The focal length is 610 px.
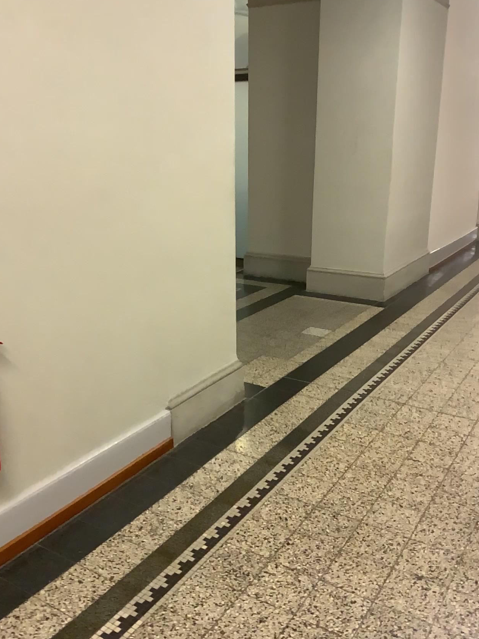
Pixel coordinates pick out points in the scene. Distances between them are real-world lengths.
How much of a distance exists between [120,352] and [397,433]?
5.02 feet

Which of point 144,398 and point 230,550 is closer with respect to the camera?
point 230,550

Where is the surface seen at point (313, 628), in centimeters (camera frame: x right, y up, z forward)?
(24, -100, 197)

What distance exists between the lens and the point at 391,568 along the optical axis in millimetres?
2238

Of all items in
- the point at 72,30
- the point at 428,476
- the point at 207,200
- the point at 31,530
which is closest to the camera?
the point at 72,30

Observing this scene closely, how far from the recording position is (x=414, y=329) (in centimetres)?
485

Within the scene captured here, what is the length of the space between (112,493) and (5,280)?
1.09 meters

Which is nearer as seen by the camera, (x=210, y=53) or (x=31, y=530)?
(x=31, y=530)

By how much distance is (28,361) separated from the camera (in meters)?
2.30

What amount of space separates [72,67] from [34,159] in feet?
1.27

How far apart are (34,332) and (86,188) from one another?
602 mm

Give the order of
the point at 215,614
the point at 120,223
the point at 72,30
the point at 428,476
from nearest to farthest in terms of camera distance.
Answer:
the point at 215,614
the point at 72,30
the point at 120,223
the point at 428,476

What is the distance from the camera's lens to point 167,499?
105 inches

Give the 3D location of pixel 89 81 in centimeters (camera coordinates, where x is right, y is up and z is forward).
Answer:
(-58, 91, 235)

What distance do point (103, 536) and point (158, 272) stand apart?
120 centimetres

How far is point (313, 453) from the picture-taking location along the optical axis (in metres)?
3.06

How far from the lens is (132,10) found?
2474mm

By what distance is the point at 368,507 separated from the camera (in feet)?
8.54

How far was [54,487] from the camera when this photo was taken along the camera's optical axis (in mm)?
2485

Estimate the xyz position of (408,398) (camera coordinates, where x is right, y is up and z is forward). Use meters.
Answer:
(1.02, -0.47, 3.66)

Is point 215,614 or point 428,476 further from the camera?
point 428,476

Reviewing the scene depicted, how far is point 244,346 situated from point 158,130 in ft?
6.83

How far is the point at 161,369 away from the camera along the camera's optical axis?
9.97ft
